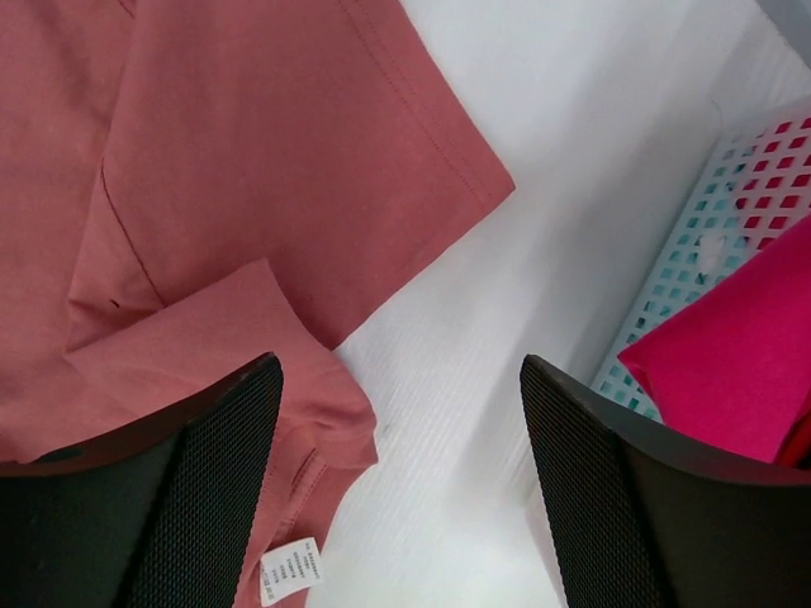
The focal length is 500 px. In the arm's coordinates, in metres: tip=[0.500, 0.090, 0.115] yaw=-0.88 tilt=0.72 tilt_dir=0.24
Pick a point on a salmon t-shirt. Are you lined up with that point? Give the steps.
Salmon t-shirt: pixel (232, 171)
Where the gripper would land if lowered vertically: (330, 297)
Offset right in the picture ≈ -0.040 m
Offset up in the picture ≈ 0.057 m
Picture right, in the arm's axes = (cos(yaw), sin(yaw)) = (cos(-0.88), sin(-0.88)) = (0.637, -0.771)
Picture up, in the arm's axes = (-sin(yaw), cos(yaw)) = (0.771, 0.637)
Move = offset right × picture right + offset up × picture up = -0.040 × (0.637, -0.771) + 0.057 × (0.771, 0.637) = (0.018, 0.067) m
Goal = tip + move = (0.500, 0.090) + (0.018, 0.067) = (0.518, 0.157) m
Length of the move = √(0.018² + 0.067²) = 0.069 m
Lined up (within 0.02 m)? 0.069 ≥ 0.02, so no
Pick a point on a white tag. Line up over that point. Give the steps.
White tag: pixel (292, 569)
Where the gripper would land if lowered vertically: (330, 297)
Offset right in the picture ≈ -0.026 m
Offset up in the picture ≈ -0.142 m
Picture right, in the arm's axes = (cos(yaw), sin(yaw)) = (cos(-0.88), sin(-0.88)) = (0.637, -0.771)
Picture up, in the arm's axes = (-sin(yaw), cos(yaw)) = (0.771, 0.637)
Move = offset right × picture right + offset up × picture up = -0.026 × (0.637, -0.771) + (-0.142) × (0.771, 0.637) = (-0.126, -0.070) m
Goal = tip + move = (0.500, 0.090) + (-0.126, -0.070) = (0.374, 0.020) m
Length of the move = √((-0.126)² + (-0.070)²) = 0.144 m
Lined up to begin with (within 0.02 m)? 0.144 ≥ 0.02, so no
